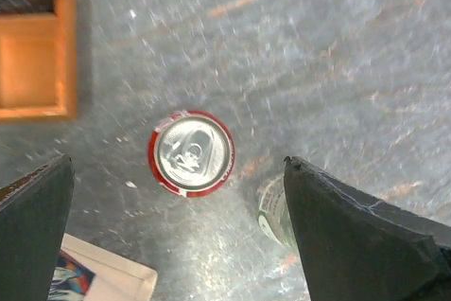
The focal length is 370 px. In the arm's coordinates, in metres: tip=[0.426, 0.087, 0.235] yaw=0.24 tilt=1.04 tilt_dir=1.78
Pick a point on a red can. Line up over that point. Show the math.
Red can: at (191, 152)
Spot straight below the gripper: (170, 174)
Error right in the picture ~ 0.015 m
Error up in the picture ~ 0.016 m
Picture right, in the arm's axes = (cos(yaw), sin(yaw)) = (cos(0.24), sin(0.24)) = (0.971, 0.238)
Picture up, in the arm's axes = (-sin(yaw), cos(yaw)) = (-0.238, 0.971)
Move = error right * picture right + error up * picture up = 0.015 * (0.971, 0.238) + 0.016 * (-0.238, 0.971) = (0.011, 0.019) m
Goal = tip + move = (0.426, 0.087) + (0.011, 0.019) = (0.437, 0.106) m
Length of the move = sqrt(0.011**2 + 0.019**2) = 0.022 m
Lined up before moving (within 0.02 m)? 0.022 >= 0.02, so no
